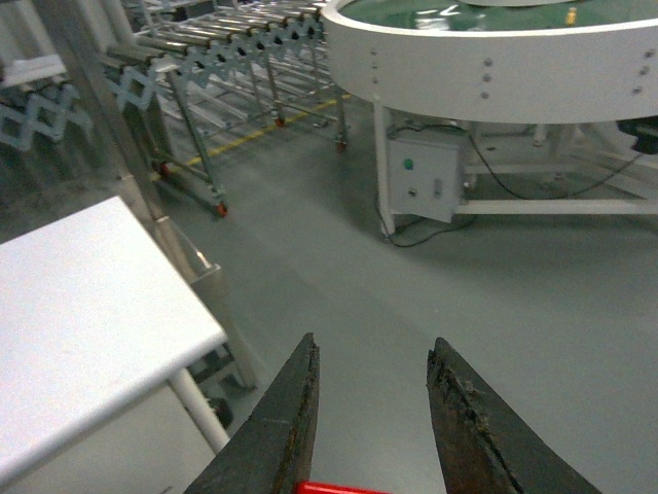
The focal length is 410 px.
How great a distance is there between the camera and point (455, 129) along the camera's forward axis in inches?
58.67

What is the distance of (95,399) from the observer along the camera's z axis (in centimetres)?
44.0

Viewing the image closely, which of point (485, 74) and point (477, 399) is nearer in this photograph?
point (477, 399)

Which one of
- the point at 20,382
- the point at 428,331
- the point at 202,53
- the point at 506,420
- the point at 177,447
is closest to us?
the point at 506,420

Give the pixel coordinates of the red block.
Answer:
(339, 488)

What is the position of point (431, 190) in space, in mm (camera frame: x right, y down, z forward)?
(359, -246, 1544)

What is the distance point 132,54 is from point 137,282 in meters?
1.523

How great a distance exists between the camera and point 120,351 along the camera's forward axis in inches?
19.23

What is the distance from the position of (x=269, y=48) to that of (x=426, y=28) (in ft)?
2.861

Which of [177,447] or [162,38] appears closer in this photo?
[177,447]

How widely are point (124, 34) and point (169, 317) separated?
199.6 cm

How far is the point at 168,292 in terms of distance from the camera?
560mm

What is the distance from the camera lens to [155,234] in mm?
1165

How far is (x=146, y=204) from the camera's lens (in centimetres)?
119.4

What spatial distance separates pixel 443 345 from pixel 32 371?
55.8 centimetres

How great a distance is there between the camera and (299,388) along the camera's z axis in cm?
8.0

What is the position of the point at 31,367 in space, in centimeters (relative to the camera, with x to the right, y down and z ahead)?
(-36.1, 13.3, 48.6)

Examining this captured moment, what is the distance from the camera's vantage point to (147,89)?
65.01 inches
